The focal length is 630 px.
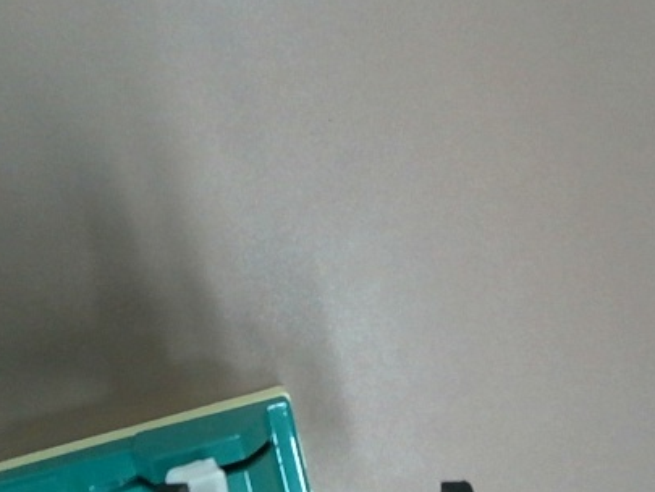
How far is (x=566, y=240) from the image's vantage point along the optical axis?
10.20 inches

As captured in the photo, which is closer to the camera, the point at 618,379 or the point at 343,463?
the point at 343,463

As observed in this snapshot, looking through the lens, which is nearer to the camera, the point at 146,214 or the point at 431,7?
the point at 146,214

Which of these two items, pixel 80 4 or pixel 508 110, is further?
pixel 508 110

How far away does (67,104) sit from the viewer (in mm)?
224

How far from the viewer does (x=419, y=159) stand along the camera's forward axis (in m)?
0.25

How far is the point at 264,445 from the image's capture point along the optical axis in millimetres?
197

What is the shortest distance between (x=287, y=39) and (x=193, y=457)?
0.503 feet

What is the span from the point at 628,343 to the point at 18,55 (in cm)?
26.2

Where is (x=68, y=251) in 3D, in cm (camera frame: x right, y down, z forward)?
(-8.9, 0.2, 22.1)

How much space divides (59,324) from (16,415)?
3.3 centimetres

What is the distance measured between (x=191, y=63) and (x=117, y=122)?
3.4cm

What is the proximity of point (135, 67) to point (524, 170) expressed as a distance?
0.509 ft

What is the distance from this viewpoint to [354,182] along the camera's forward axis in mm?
243

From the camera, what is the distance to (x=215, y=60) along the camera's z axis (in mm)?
236

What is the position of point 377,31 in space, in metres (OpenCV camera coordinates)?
(0.020, -0.083, 0.249)

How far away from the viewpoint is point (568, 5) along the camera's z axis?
0.27m

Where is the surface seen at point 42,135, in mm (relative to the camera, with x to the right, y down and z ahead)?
(-97, -38, 222)

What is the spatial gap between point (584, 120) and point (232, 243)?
0.16 m

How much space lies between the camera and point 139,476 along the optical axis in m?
0.19

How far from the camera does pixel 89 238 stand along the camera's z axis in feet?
0.73
